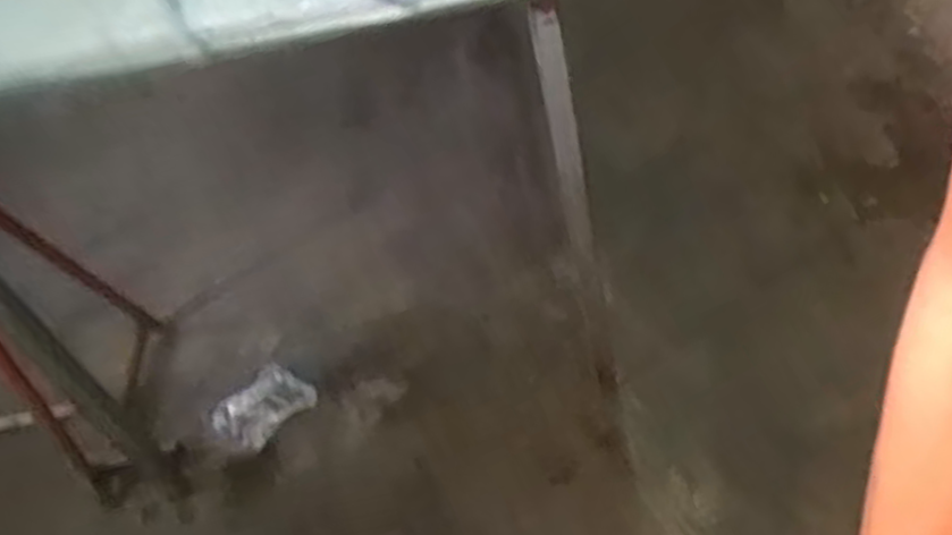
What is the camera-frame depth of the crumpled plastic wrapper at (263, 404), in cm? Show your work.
Edges: (218, 447), (302, 379)
Physical size across the view ≈ 14.7 cm
Apparent size = √((302 − 218)² + (447 − 379)²) = 108 px
Focal length ≈ 880 px
Depth = focal length × physical size ÷ apparent size = 880 × 14.7 ÷ 108 = 119.8 cm
